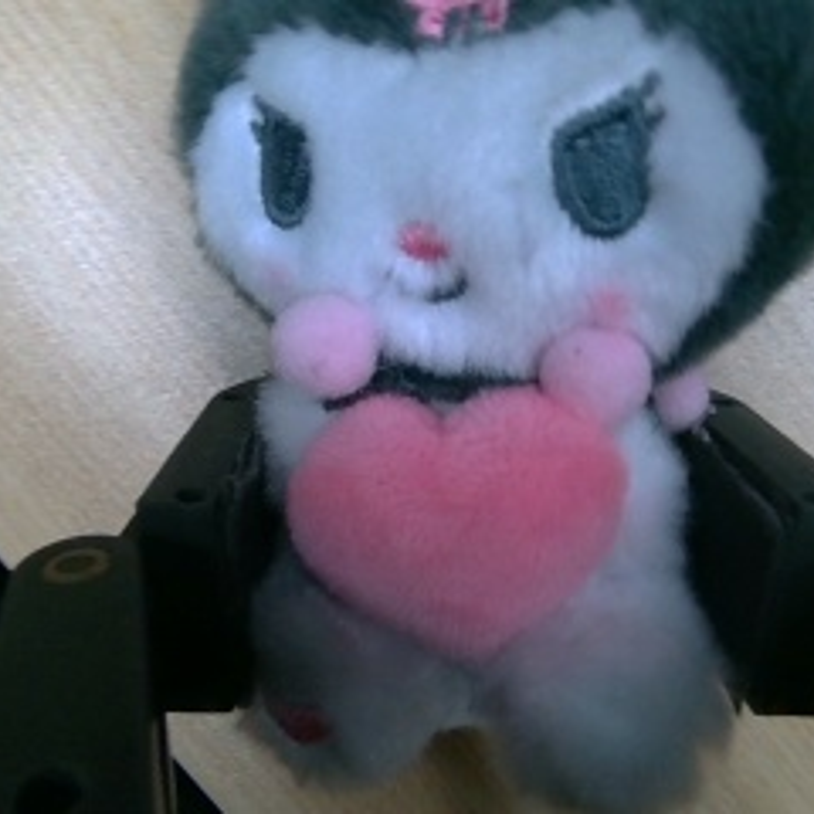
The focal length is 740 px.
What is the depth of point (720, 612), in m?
0.082
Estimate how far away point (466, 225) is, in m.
0.072
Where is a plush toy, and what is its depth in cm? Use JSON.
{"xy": [524, 184], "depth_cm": 7.0}
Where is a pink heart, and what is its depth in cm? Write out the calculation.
Position in the image: (452, 513)
Edges: (330, 428), (583, 579)
Size in the image = √((583 − 330)² + (579 − 428)²) = 295 px
True size ≈ 3.0 cm
Distance = focal length × true size / size in the image = 740 × 3.0 / 295 = 7.5 cm
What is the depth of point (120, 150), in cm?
11.3
